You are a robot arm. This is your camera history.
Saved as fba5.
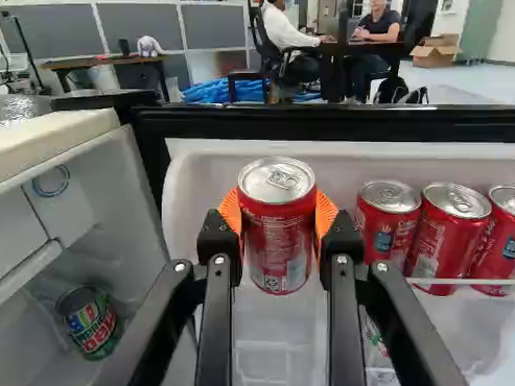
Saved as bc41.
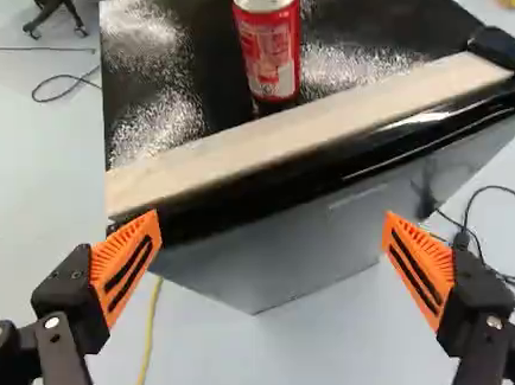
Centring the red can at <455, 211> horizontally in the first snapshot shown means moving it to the left.
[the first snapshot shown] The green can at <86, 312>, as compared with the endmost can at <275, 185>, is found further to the left in the image.
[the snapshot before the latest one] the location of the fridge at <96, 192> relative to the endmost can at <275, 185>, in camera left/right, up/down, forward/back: 22.3cm left, 2.4cm down and 13.8cm forward
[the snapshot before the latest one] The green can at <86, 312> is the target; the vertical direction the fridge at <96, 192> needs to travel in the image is down.
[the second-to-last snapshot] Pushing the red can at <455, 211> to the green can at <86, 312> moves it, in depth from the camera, farther
